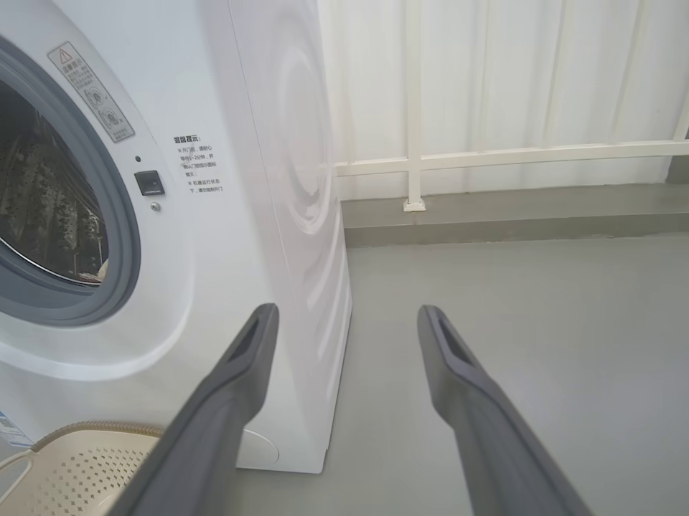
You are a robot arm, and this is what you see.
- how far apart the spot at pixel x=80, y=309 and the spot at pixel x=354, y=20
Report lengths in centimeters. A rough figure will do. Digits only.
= 105
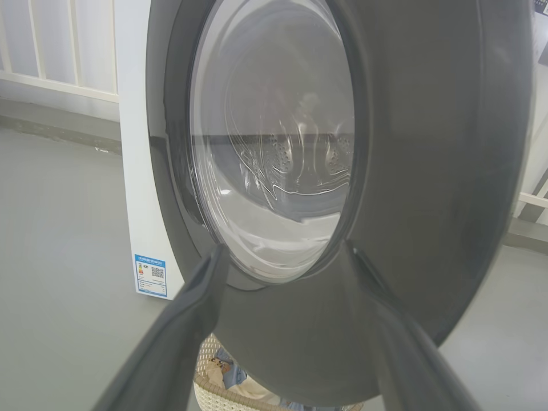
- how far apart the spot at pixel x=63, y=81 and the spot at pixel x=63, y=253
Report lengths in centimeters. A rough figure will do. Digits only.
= 110
